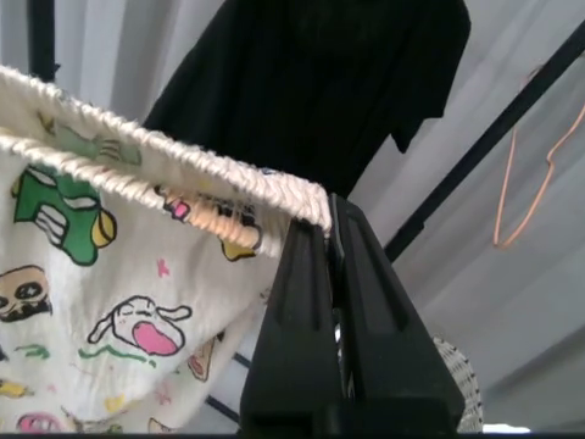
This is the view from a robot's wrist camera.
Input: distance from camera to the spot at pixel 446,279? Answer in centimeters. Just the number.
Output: 103.2
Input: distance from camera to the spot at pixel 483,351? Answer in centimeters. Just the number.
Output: 109.4
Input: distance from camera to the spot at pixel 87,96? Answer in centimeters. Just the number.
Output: 124.8
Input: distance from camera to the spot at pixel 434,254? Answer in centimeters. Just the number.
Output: 101.0
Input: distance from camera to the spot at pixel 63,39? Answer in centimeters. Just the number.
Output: 118.2
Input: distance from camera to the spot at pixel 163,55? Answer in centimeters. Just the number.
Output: 109.1
